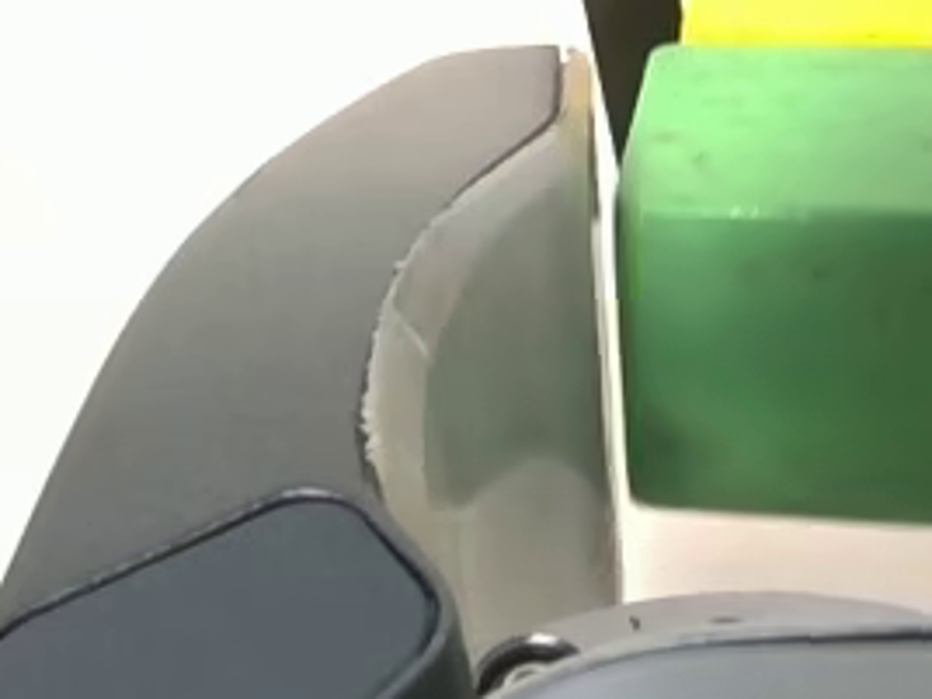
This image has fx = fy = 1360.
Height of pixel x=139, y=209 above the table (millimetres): 0
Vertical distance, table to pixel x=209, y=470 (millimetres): 176
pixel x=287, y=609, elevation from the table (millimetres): 185
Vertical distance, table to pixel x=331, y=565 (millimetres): 182
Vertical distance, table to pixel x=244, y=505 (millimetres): 179
